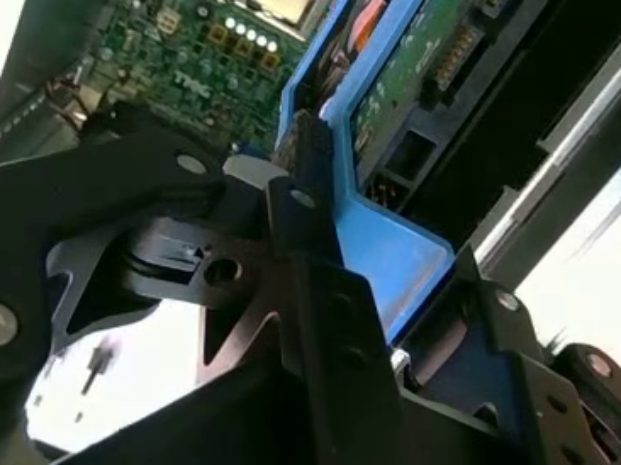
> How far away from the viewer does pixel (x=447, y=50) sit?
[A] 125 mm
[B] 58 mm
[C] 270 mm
[A] 125 mm
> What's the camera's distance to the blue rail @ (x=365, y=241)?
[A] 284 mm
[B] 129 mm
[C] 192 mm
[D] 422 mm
[B] 129 mm
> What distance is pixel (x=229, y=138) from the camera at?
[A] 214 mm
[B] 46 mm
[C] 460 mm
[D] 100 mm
[C] 460 mm
